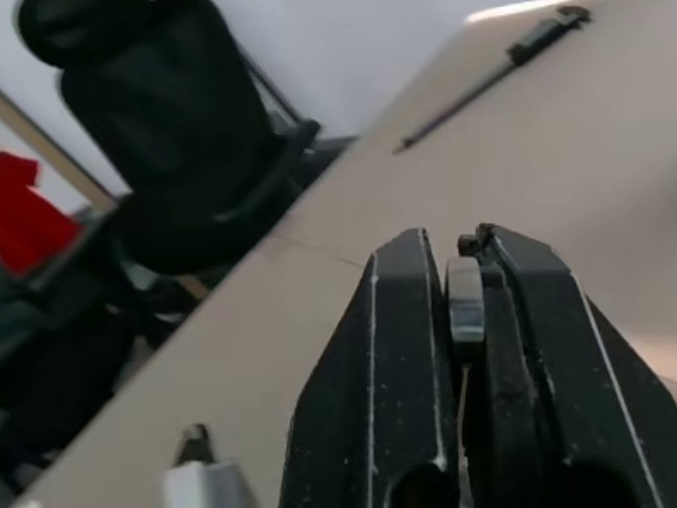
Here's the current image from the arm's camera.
<question>Please verify whether the lens is less than 30 centimetres from the spot at (x=485, y=67).</question>
<answer>No</answer>
<question>How far is the spot at (x=619, y=345) from me, looking through this camera?</question>
<answer>6.9 centimetres</answer>
<question>What is the distance between the camera and the spot at (x=386, y=132)?</question>
<answer>74.7 centimetres</answer>
<question>If I'm looking through this camera, how far away is the spot at (x=474, y=249)?</question>
<answer>8.8 centimetres</answer>
<question>Give the depth of the spot at (x=505, y=242) relative to the camera.</question>
<answer>8.4 centimetres</answer>
